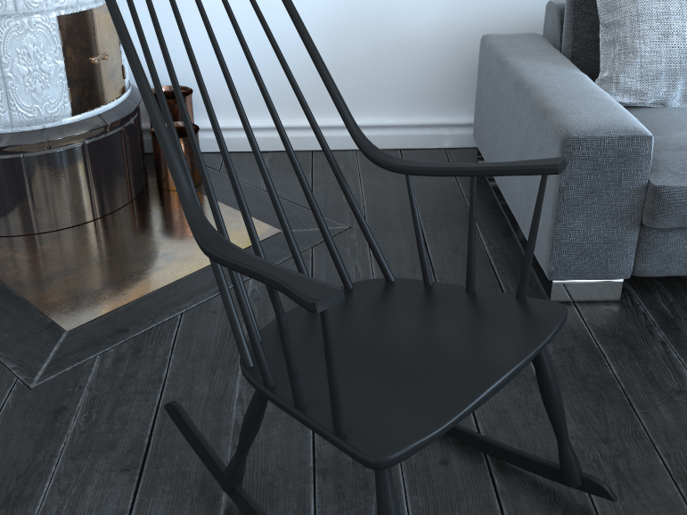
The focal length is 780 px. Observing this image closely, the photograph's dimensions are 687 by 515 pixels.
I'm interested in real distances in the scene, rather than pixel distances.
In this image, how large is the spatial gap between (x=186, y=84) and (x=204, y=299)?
114 centimetres

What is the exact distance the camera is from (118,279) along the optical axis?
2214 mm

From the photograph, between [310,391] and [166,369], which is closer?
[310,391]

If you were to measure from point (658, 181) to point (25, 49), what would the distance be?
1761mm

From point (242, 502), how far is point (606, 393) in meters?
0.85

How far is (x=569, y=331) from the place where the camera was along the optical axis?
200cm

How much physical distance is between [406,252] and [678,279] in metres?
0.76

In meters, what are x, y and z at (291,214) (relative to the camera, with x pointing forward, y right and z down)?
(2.58, -0.17, -0.14)

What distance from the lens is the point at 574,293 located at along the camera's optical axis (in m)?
2.10

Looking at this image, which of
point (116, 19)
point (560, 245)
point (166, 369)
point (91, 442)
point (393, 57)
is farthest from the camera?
point (393, 57)

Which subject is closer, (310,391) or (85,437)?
(310,391)

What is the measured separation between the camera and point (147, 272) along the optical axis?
7.38 ft

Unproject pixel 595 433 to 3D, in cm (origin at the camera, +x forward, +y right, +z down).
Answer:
(169, 53, 36)

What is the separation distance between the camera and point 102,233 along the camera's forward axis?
2.45m

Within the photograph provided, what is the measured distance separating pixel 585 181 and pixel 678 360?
0.47 m

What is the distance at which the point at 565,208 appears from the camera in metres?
1.96

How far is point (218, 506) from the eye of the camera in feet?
4.96

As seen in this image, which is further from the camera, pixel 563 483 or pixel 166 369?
pixel 166 369

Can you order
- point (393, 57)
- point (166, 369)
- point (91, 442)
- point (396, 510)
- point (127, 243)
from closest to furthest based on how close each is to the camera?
point (396, 510) < point (91, 442) < point (166, 369) < point (127, 243) < point (393, 57)

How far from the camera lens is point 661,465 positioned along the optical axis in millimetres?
1606

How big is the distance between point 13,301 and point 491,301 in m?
1.35

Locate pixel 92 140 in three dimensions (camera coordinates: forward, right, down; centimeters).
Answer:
(243, -79, -37)

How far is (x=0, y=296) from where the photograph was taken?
7.02 ft
